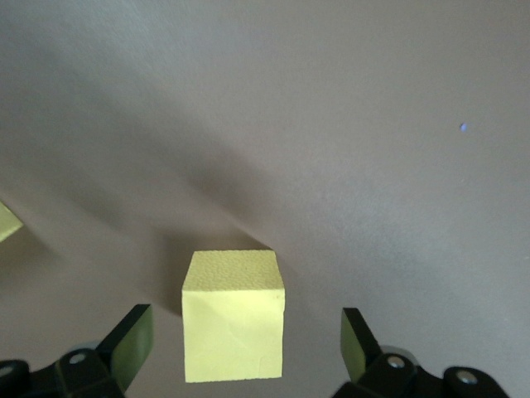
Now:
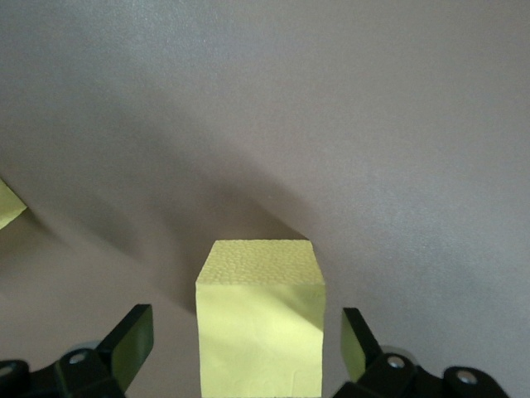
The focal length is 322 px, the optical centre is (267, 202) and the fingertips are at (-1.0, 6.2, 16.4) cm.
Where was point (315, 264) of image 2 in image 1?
[278, 272]
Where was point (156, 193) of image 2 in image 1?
[142, 204]
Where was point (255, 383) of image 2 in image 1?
[229, 368]
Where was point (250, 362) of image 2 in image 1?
[225, 352]
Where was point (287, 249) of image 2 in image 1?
[255, 259]
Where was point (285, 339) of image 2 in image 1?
[253, 332]
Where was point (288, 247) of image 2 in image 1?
[256, 257]
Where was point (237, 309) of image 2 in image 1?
[215, 310]
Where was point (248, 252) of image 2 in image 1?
[222, 262]
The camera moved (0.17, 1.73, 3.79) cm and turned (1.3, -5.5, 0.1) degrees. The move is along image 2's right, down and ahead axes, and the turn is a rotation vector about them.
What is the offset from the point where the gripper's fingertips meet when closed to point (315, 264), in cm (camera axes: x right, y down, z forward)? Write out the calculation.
In image 1: (278, 272)
Lens distortion: small
With the camera's turn undone = (278, 272) rotated by (-1.3, 5.5, -0.1) degrees = (309, 280)
Parallax in y = 280 - 264 = 16 px
Pixels from centre = 280 - 202 = 78 px
Depth = (focal length · move down - pixels from centre · move ahead) / parallax = (322 · 1.73 - 78 · 3.79) / 16 = (557.06 - 295.62) / 16 = 261.44 / 16 = 16.3 cm
Right of the camera = (x - centre x) · depth / focal length = (315 - 267) · 16.3 / 322 = 2.4 cm
Down from the camera = (y - centre y) · depth / focal length = (264 - 202) · 16.3 / 322 = 3.1 cm
From the fingertips = (right, down, depth) - fingertips = (2.4, 3.1, 16.3) - (-1.0, 6.2, 16.4) = (3.4, -3.1, -0.1) cm
Would closing now pinch that exact spot? no
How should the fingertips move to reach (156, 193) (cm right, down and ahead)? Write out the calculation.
In image 1: (142, 204)
Lens distortion: small
With the camera's turn undone = (142, 204) rotated by (-1.3, 5.5, -0.1) degrees = (176, 211)
Parallax in x = 176 - 156 = 20 px
Pixels from centre = 176 - 267 = -91 px
Depth = (focal length · move right - pixels from centre · move ahead) / parallax = (322 · 0.17 - (-91) · 3.79) / 20 = (54.74 - (-344.89)) / 20 = 399.63 / 20 = 20.0 cm
Right of the camera = (x - centre x) · depth / focal length = (156 - 267) · 20.0 / 322 = -6.9 cm
Down from the camera = (y - centre y) · depth / focal length = (193 - 202) · 20.0 / 322 = -0.6 cm
From the fingertips = (right, down, depth) - fingertips = (-6.9, -0.6, 20.0) - (-1.0, 6.2, 16.4) = (-5.9, -6.8, 3.6) cm
Would closing now pinch that exact spot? no
